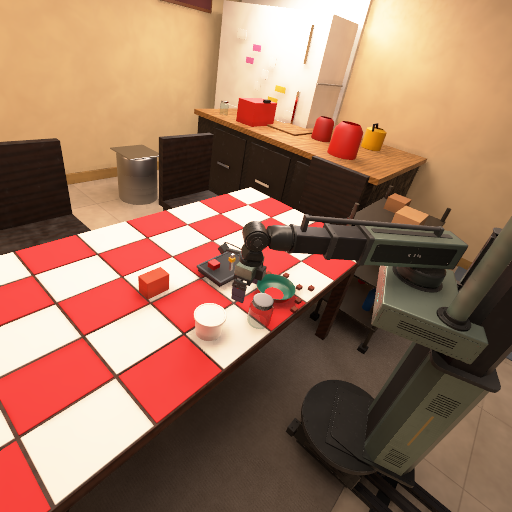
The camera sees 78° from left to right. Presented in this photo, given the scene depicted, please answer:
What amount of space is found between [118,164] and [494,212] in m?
3.775

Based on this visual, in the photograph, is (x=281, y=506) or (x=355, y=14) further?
(x=355, y=14)

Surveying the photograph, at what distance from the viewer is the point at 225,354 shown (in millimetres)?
1059

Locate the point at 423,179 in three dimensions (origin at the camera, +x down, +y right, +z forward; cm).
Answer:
(-82.5, 180.7, 339.4)

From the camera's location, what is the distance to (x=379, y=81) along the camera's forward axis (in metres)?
3.357

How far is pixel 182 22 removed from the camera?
11.882 feet

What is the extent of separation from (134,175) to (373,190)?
2.303 metres

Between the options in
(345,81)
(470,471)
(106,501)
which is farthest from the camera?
(345,81)

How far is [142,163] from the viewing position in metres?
3.168

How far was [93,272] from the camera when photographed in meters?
1.285

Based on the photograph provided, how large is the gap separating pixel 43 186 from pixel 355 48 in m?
3.293

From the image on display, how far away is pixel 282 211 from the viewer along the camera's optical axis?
207.8cm

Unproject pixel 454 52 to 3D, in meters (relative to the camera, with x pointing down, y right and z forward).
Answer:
(-1.865, 1.819, 2.884)

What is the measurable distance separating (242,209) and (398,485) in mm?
1675

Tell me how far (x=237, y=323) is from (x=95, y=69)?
10.900ft

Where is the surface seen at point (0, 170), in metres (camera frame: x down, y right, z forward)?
(-0.459, -1.371, 1.688)

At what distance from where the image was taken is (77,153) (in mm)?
3441

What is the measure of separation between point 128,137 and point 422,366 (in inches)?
152.69

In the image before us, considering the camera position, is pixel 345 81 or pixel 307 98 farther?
pixel 345 81

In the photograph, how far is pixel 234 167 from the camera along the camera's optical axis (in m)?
3.320

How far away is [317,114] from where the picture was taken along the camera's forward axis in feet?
11.423

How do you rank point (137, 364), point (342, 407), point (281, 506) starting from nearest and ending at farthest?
1. point (137, 364)
2. point (281, 506)
3. point (342, 407)

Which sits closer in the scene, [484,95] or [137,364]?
[137,364]
